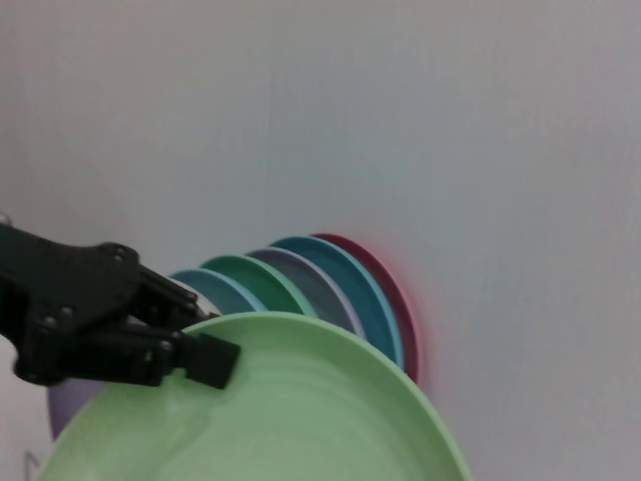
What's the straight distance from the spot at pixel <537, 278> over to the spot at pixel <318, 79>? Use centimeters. 25.7 centimeters
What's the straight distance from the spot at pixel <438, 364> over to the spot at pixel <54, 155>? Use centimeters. 61.1 centimeters
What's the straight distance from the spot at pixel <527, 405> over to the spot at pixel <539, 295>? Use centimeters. 8.5 centimeters
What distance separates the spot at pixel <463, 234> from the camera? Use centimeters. 47.5 centimeters
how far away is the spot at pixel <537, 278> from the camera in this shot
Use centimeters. 44.3 centimeters
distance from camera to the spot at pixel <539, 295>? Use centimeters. 44.3 centimeters
